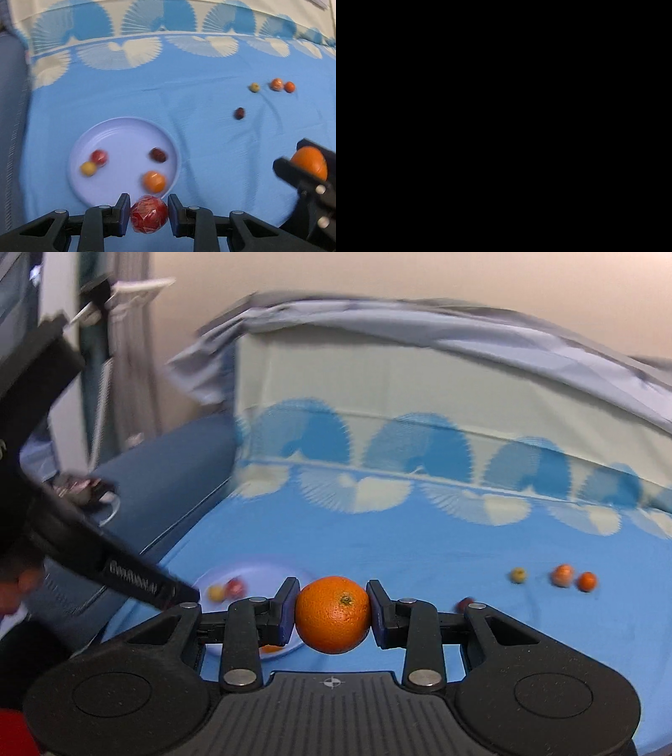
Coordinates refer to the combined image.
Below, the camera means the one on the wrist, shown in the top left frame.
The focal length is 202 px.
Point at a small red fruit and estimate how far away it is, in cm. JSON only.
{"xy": [99, 156], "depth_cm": 35.2}
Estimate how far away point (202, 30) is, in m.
0.648
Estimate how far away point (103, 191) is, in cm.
33.7
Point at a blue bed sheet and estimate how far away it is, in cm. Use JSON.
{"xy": [210, 158], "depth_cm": 37.5}
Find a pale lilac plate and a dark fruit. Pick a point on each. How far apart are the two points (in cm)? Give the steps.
Pale lilac plate: at (80, 155), depth ≈ 36.5 cm
Dark fruit: at (239, 112), depth ≈ 43.1 cm
Gap across the image ≈ 35.2 cm
Depth gap = 43.1 - 36.5 = 6.6 cm
Distance = sqrt(gap across the image^2 + depth gap^2) = sqrt(35.2^2 + 6.6^2) = 35.8 cm
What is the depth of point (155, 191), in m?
0.324
